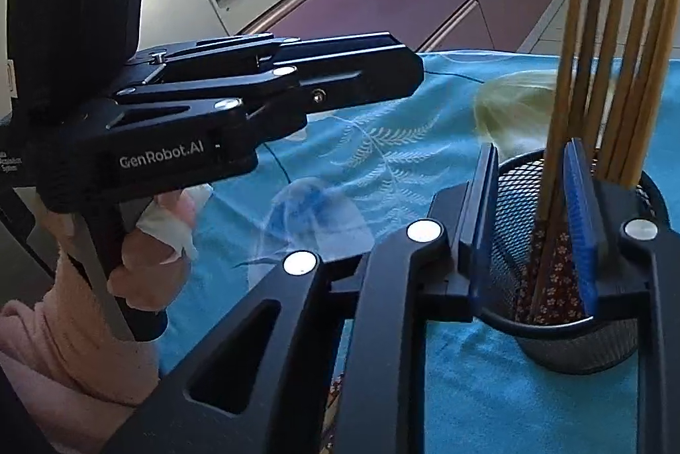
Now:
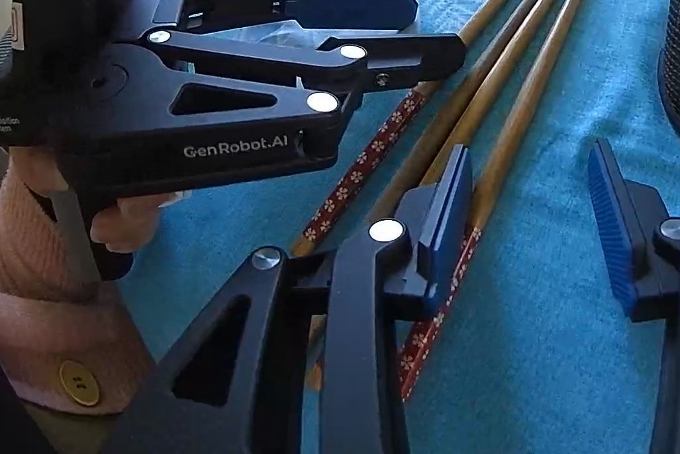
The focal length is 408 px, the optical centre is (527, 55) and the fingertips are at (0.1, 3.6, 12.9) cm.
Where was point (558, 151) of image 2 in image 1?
[449, 350]
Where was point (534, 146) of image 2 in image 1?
[436, 346]
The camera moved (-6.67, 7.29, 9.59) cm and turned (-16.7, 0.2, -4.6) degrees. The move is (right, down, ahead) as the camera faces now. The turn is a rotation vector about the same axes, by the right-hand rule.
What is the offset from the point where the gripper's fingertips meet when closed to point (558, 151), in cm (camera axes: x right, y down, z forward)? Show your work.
Same point in image 1: (449, 350)
Lens distortion: too large to triangulate
Depth by eye: about 13.1 cm
Right of the camera = (x - centre x) * depth / focal length = (558 - 527) * 13.1 / 408 = 1.0 cm
Down from the camera = (y - centre y) * depth / focal length = (151 - 55) * 13.1 / 408 = 3.1 cm
From the fingertips = (right, down, depth) - fingertips = (1.0, 3.1, 13.1) - (0.1, 3.6, 12.9) = (0.9, -0.5, 0.2) cm
Is that point where the fingertips would close? yes
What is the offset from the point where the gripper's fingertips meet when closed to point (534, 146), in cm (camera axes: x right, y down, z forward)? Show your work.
Same point in image 1: (436, 346)
Lens distortion: too large to triangulate
Depth by eye: about 13.3 cm
Right of the camera = (x - centre x) * depth / focal length = (534 - 527) * 13.3 / 408 = 0.2 cm
Down from the camera = (y - centre y) * depth / focal length = (146 - 55) * 13.3 / 408 = 3.0 cm
From the fingertips = (right, down, depth) - fingertips = (0.2, 3.0, 13.3) - (0.1, 3.6, 12.9) = (0.1, -0.6, 0.4) cm
Is that point where the fingertips would close? maybe
